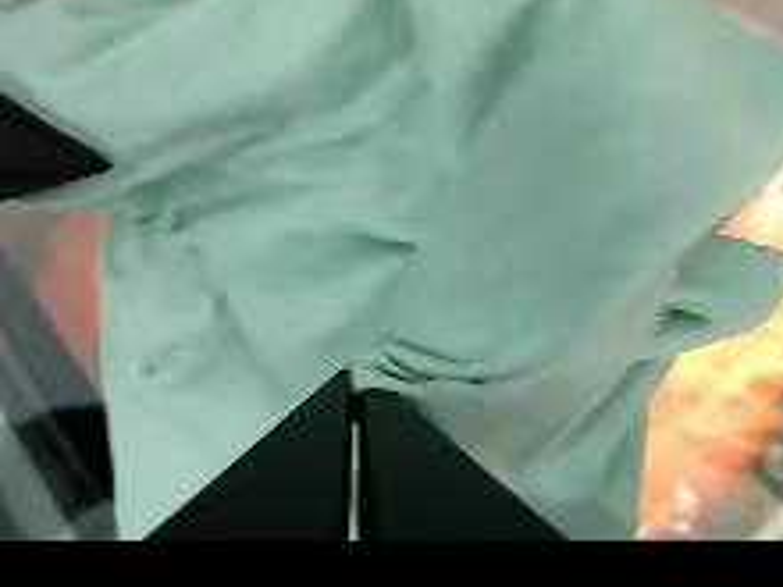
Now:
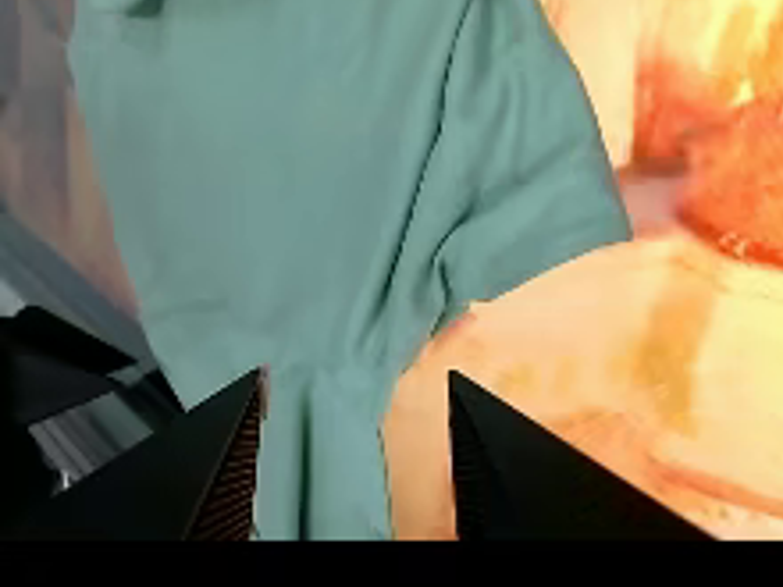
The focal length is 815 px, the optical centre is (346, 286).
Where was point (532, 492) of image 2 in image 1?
on the gripper
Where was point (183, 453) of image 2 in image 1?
on the gripper
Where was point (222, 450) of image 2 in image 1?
on the gripper
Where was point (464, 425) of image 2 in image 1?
on the gripper
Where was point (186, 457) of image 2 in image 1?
on the gripper
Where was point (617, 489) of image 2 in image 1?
on the gripper
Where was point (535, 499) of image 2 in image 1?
on the gripper
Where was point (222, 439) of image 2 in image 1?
on the gripper
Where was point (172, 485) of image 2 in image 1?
on the gripper
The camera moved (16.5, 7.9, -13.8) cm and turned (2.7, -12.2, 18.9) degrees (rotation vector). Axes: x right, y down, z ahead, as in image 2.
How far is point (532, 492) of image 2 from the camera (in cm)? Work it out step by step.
Same point in image 1: it moves with the camera, so can't triangulate
Depth ≈ 13.6 cm
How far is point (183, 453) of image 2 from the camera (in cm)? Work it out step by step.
Same point in image 1: it moves with the camera, so can't triangulate
Depth ≈ 14.7 cm
